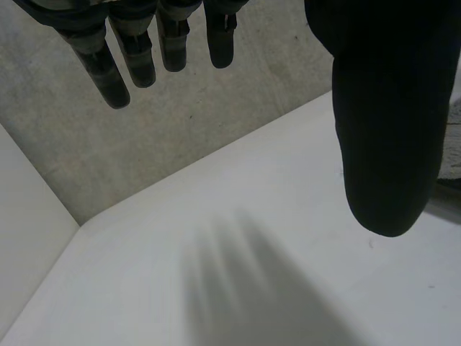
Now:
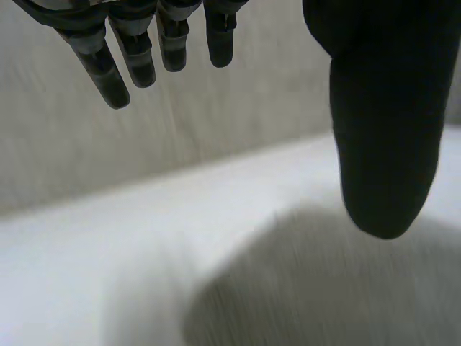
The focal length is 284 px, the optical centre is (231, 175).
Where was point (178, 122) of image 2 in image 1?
[269, 64]
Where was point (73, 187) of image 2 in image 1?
[192, 146]
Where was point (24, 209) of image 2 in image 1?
[160, 173]
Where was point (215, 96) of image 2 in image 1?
[299, 28]
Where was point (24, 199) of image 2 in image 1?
[158, 164]
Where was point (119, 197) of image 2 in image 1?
[233, 146]
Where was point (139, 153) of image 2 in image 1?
[240, 103]
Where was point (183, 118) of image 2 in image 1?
[273, 59]
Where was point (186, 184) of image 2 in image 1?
[291, 119]
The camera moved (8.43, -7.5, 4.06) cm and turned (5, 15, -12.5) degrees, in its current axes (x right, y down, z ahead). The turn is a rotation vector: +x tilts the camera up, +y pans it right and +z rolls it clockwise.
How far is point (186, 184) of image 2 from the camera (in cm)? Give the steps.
Match in image 1: (291, 119)
Lens distortion: small
With the camera's turn undone = (291, 119) rotated by (-5, -15, 12.5) degrees = (224, 151)
Parallax in x = 224 - 186 = 38 px
Pixels from centre = 224 - 231 = -7 px
Depth = (focal length * move right - pixels from centre * move ahead) / parallax = (284 * 8.43 - (-7) * 4.06) / 38 = (2394.12 - (-28.42)) / 38 = 2422.54 / 38 = 63.8 cm
